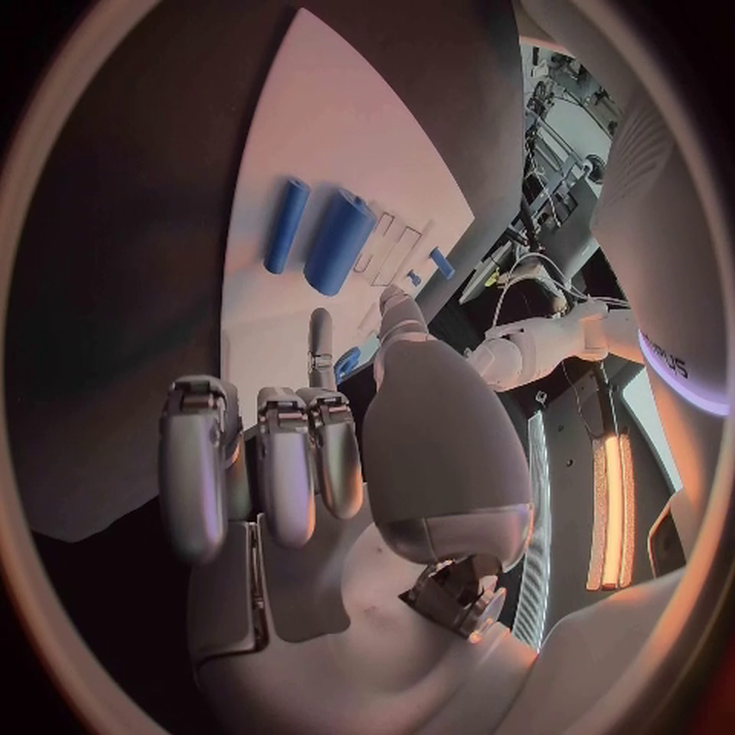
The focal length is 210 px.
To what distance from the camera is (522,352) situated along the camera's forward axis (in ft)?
1.133

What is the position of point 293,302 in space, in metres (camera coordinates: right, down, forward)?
(-0.063, -0.048, 0.179)

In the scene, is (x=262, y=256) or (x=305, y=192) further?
(x=262, y=256)

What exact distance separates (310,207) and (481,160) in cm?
23.7

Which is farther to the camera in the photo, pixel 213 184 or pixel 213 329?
pixel 213 329

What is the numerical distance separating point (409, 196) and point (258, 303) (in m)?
0.159

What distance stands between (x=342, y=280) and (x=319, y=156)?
7.1 centimetres

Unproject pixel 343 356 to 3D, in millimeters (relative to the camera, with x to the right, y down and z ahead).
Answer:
(-33, -16, 373)

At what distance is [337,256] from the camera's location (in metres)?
0.131

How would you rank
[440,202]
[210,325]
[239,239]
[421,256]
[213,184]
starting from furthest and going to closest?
[421,256]
[440,202]
[210,325]
[239,239]
[213,184]

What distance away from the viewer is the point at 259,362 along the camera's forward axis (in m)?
0.205

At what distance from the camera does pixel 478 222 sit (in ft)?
1.129

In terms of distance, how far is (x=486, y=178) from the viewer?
229 millimetres

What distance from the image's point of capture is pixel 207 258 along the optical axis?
0.096 meters

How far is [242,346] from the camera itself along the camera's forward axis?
170 millimetres

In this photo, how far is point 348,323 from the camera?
0.960 ft

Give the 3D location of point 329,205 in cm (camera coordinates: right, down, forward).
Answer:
(-2.3, -9.1, 12.8)

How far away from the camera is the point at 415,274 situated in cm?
28.4

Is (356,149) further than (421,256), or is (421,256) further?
(421,256)

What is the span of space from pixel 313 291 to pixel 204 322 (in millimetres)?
99

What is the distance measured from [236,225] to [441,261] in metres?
0.266

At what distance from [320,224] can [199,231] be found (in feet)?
0.271

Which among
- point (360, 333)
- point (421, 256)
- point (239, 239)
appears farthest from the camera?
point (360, 333)
